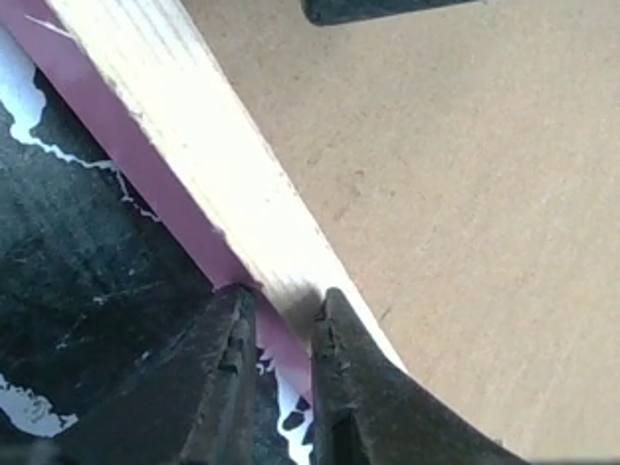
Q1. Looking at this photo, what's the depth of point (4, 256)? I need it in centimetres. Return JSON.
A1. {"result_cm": 12.6}

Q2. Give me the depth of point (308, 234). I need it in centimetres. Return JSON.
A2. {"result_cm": 14.5}

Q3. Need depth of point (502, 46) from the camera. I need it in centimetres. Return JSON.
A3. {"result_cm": 18.9}

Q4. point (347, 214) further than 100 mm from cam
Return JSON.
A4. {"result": true}

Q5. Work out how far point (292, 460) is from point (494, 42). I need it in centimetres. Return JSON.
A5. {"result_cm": 10.2}

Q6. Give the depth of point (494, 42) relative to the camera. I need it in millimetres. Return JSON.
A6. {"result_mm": 186}

